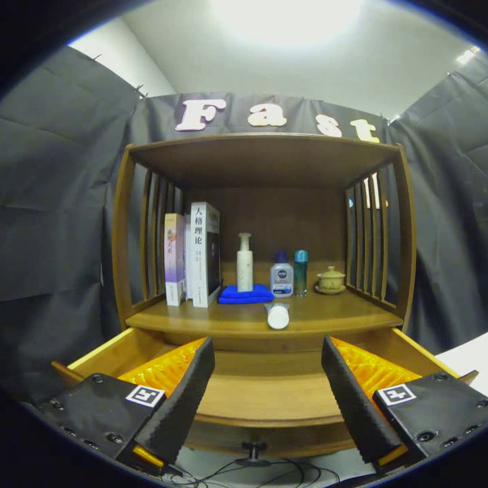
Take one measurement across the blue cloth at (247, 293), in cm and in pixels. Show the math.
Physical size ≈ 12.5 cm
Edges: (220, 295), (271, 292)
Apparent size = √((271 - 220)² + (295 - 292)²) = 51 px
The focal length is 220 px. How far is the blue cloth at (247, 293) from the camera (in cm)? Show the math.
Depth = focal length × physical size / apparent size = 220 × 12.5 / 51 = 53.9 cm
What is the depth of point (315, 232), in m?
0.70
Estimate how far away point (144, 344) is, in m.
0.37
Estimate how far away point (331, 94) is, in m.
1.27
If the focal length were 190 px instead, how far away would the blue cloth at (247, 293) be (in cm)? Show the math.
Depth = focal length × physical size / apparent size = 190 × 12.5 / 51 = 46.6 cm
